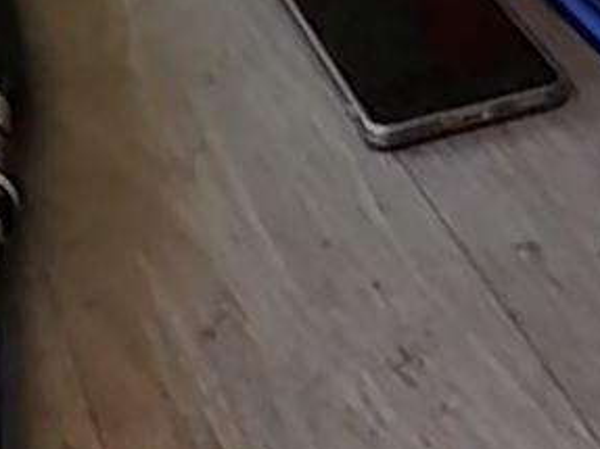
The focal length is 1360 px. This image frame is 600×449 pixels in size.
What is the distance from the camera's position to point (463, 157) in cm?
46.4

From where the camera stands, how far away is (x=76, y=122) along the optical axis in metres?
0.491

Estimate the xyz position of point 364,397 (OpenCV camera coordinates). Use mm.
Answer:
(18, 49, 382)

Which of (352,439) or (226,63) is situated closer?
(352,439)

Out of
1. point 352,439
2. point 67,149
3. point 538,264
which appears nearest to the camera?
point 352,439

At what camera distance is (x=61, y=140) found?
1.583ft

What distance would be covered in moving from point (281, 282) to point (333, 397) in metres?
0.051

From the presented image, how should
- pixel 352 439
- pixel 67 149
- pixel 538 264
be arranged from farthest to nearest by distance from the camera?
pixel 67 149 → pixel 538 264 → pixel 352 439

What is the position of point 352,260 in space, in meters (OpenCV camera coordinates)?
(0.016, 0.011, 0.426)

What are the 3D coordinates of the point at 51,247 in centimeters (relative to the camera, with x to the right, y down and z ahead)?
(-8.0, 0.7, 43.9)

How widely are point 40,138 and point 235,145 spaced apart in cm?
7.0

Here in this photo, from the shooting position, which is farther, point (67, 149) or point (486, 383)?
point (67, 149)

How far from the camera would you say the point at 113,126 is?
19.28 inches

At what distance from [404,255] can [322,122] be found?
77mm

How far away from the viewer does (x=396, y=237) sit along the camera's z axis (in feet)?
1.421

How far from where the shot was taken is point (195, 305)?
16.34 inches

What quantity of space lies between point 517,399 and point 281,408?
0.066 metres

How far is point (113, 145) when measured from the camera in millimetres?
481

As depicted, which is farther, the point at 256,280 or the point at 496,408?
the point at 256,280

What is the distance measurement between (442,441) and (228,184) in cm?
13.0

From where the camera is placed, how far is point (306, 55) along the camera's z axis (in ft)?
1.678

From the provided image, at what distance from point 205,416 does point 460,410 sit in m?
0.071

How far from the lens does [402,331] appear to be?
40.1 centimetres
